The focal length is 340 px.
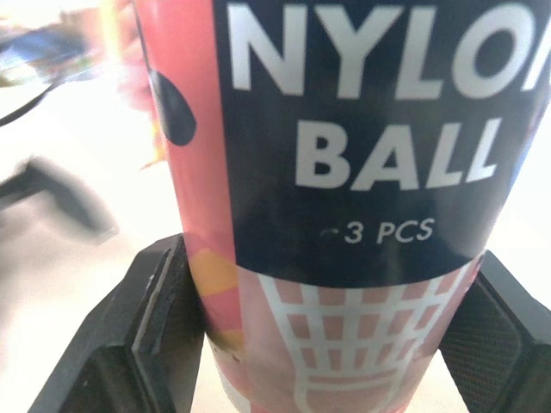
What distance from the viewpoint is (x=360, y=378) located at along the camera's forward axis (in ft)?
0.21

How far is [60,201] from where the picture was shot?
0.553 feet

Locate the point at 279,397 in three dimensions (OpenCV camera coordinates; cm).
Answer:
(0.0, 3.9, 6.8)

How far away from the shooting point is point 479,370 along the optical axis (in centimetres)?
6.5

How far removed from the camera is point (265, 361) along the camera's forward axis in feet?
0.21

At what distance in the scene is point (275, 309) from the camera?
5.8cm

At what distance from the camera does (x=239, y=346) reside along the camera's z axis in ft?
0.22

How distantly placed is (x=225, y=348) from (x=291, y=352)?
1.7 cm

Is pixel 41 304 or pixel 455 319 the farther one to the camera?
pixel 41 304

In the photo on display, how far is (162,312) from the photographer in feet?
0.20

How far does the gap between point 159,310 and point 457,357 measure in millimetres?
62

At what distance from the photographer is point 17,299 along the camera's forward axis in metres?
0.17

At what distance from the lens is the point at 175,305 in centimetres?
6.3

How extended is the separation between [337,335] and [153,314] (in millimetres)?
32

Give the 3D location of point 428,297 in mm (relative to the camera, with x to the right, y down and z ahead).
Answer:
(26, 15, 57)

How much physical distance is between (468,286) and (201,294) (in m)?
0.05

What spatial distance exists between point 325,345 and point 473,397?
3.4 cm

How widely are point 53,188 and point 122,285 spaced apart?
136 mm

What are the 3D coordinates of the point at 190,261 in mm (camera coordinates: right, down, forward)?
(-17, 11, 67)

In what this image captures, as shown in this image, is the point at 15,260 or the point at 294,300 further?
the point at 15,260
